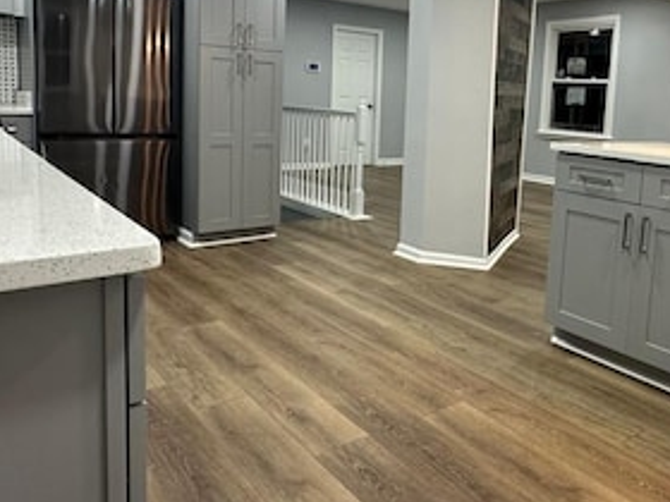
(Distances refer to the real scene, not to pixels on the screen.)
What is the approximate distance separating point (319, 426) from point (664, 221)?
1.54 meters

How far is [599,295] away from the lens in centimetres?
256

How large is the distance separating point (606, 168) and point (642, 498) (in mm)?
1291

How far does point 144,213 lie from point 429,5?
2.48 meters

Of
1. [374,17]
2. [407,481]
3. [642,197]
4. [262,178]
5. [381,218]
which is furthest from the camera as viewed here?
[374,17]

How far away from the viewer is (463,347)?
2876 millimetres

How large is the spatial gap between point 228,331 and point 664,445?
197 cm

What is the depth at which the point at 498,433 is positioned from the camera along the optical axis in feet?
7.14

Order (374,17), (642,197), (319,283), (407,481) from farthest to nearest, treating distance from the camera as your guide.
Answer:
(374,17) → (319,283) → (642,197) → (407,481)

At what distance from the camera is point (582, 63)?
281 inches

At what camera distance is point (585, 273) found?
262 cm

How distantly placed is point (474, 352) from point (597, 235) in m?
0.78

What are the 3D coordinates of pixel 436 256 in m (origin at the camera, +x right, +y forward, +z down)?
(0.75, 4.18, 0.02)

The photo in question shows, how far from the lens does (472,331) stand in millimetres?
3070

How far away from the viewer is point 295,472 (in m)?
2.04

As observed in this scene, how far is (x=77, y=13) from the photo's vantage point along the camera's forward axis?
3.99 meters

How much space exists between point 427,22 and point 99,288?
11.4 feet

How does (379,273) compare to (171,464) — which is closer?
(171,464)

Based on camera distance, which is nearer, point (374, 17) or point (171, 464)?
point (171, 464)

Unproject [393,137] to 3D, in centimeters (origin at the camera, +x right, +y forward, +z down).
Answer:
(96, 897, -177)

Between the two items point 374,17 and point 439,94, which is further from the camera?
point 374,17

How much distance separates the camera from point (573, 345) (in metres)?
2.81

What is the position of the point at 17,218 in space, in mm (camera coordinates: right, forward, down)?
(-467, 1018, -62)
